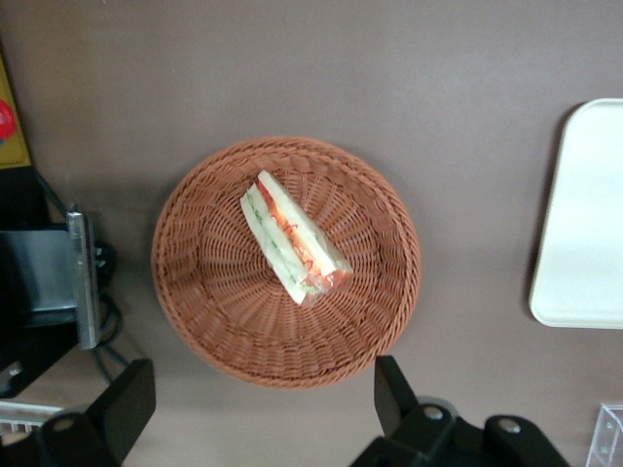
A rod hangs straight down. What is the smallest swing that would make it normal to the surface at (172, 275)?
60 degrees.
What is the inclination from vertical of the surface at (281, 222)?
44 degrees.
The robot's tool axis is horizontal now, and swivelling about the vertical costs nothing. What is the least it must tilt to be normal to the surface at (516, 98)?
90 degrees.
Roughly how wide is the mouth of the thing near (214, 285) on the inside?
273 mm.
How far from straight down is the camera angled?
16 degrees.
